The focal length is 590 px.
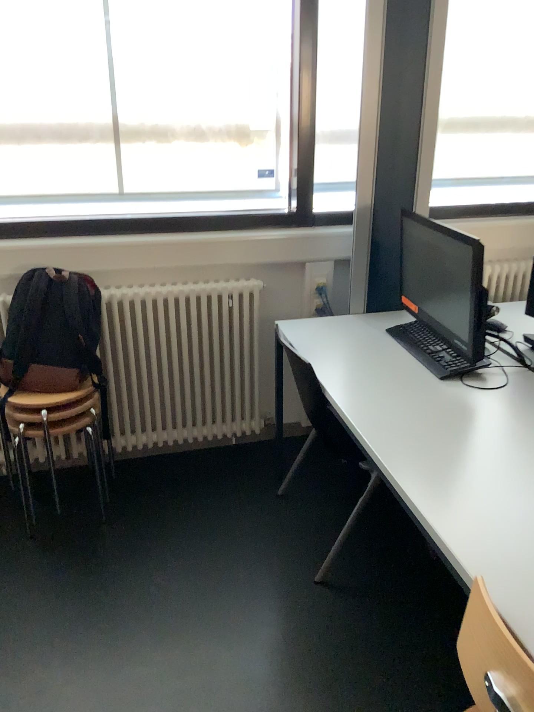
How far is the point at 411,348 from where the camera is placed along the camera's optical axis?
2154 millimetres

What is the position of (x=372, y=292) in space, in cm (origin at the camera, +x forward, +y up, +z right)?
(247, 23, 44)

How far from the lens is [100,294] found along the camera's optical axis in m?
2.44

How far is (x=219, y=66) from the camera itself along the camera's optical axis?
2.51m

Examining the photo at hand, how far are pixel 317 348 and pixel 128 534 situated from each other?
1.03m

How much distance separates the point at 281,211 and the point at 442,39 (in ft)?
3.13

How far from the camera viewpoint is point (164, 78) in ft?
8.03

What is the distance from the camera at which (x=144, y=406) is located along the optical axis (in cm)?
267

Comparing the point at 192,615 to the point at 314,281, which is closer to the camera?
the point at 192,615

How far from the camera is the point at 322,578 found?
2.08 metres

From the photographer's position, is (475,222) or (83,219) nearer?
(83,219)

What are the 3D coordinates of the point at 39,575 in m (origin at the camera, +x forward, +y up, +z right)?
(2.10, -0.81, -0.80)

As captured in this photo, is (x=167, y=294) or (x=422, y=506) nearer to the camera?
(x=422, y=506)

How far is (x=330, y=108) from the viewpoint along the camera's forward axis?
283 centimetres

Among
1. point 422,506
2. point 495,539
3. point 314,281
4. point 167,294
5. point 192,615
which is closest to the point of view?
point 495,539

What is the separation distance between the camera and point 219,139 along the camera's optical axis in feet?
8.51

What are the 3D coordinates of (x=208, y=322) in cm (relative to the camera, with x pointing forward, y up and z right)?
(261, 11, -25)

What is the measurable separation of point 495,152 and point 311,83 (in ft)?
3.19

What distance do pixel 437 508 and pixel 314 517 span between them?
1188 mm

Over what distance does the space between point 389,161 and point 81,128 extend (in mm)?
1265

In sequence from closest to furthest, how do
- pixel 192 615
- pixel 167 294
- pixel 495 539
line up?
pixel 495 539, pixel 192 615, pixel 167 294

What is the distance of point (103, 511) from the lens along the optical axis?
241cm

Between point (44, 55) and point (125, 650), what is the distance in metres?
2.19
